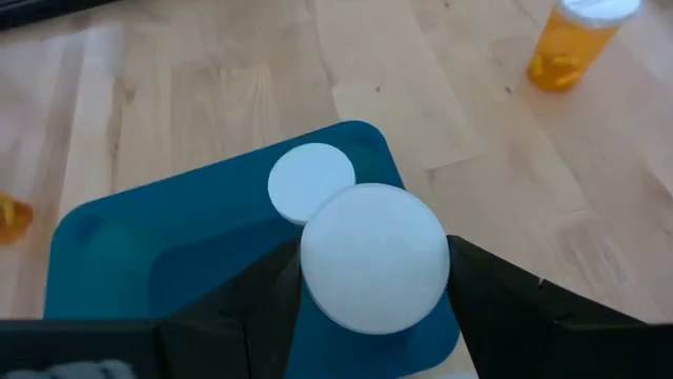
Query: If the aim is to nudge the bottle at (585,21) so it ends up further from the white cap at (374,245), should the gripper contact the bottle at (585,21) on its right or left side from the camera's perspective?
Result: Left.
Query: Suppose the image is rotated 180 degrees. Which of the bottle at (585,21) or the white cap at (374,245) would end up nearer the bottom edge?
Result: The bottle.
Query: If pixel size alone were used to judge real size, would that method underestimate or overestimate the bottle at (585,21) relative to the white cap at (374,245)?
Result: Underestimate.
Query: Imagine arms parked at each side of the frame. Which arm, right or left, would need to stretch more to reach the bottle at (585,21)?
Result: Left.
Query: If a flash went off at the camera, which object would its light reach first, the bottle at (585,21) or the white cap at (374,245)?
Result: The white cap.
Query: Turn the image a quarter turn anticlockwise: which of the bottle at (585,21) or the white cap at (374,245) is then nearer the left-hand edge?
Result: The bottle.
